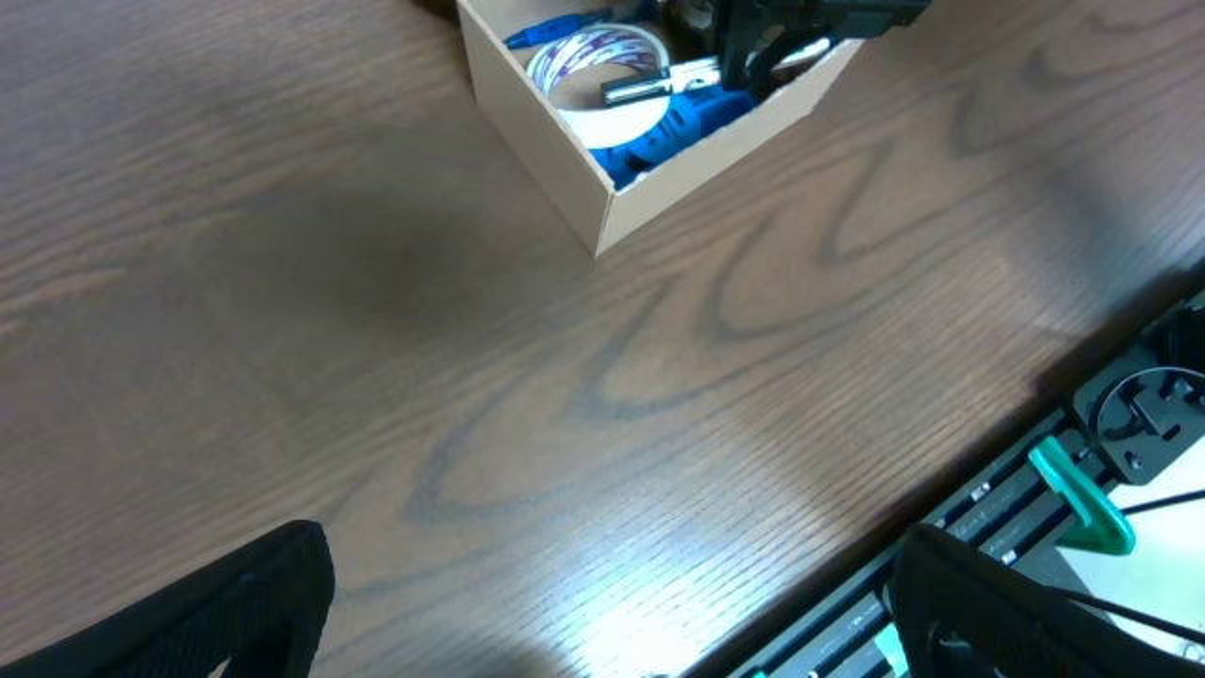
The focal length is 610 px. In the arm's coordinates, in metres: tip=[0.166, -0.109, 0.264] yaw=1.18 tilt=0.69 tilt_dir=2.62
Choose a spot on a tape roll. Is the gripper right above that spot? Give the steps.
Tape roll: pixel (612, 44)
Where the gripper would land: (555, 499)
Offset right in the picture ≈ 0.026 m
Offset up in the picture ≈ 0.291 m
Picture right, in the arm's axes = (cos(yaw), sin(yaw)) = (cos(1.18), sin(1.18)) = (0.381, 0.925)
Picture up, in the arm's axes = (-sin(yaw), cos(yaw)) = (-0.925, 0.381)
Move = offset right × picture right + offset up × picture up = 0.026 × (0.381, 0.925) + 0.291 × (-0.925, 0.381) = (-0.259, 0.135) m
New position = tip + move = (0.166, -0.109) + (-0.259, 0.135) = (-0.093, 0.026) m
Length of the move = √((-0.259)² + 0.135²) = 0.292 m
Lined up (within 0.02 m)? 0.292 ≥ 0.02, so no
